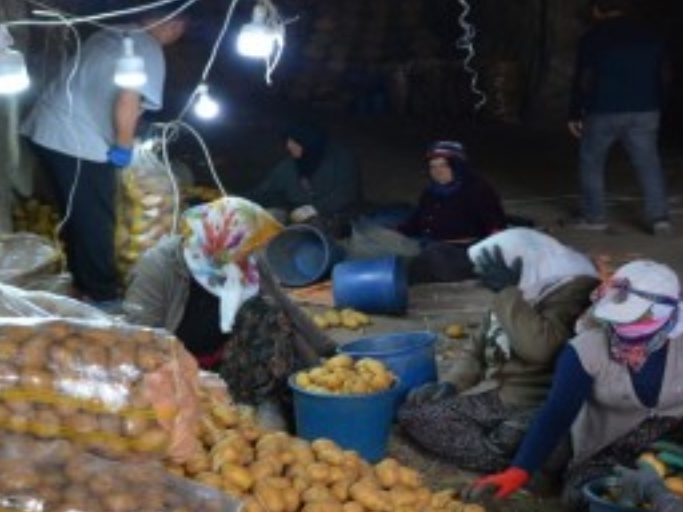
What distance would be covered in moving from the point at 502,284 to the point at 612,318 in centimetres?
164

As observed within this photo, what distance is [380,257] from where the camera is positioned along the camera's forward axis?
8.31m

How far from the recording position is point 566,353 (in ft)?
16.3

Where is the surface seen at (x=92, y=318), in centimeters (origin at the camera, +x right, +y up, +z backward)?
(-75, -19, -437)

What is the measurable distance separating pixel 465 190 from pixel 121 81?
7.98ft

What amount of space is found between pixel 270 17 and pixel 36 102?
2.69 meters

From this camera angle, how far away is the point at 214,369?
251 inches

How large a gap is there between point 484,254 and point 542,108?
8459 mm

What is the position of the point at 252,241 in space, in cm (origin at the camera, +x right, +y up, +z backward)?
(-39, 6, -641)

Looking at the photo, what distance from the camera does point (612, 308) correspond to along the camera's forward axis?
4.75 meters

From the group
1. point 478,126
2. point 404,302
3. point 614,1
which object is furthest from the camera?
point 478,126

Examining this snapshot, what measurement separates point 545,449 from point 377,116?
11.2 meters

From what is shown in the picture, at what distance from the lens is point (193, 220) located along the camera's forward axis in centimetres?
638

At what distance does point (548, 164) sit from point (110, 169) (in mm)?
6099

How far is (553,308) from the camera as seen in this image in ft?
18.4

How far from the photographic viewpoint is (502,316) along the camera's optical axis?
5.70m

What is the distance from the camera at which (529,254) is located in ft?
19.7

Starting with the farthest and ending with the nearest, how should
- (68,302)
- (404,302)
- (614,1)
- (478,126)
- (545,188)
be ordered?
(478,126), (545,188), (614,1), (404,302), (68,302)

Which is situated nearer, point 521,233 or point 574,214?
point 521,233

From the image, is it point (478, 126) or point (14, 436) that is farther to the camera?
point (478, 126)

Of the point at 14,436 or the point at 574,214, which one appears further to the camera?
the point at 574,214

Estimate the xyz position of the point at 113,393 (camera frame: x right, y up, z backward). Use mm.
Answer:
(-593, -358, -3775)

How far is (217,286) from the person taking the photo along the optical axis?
20.9ft
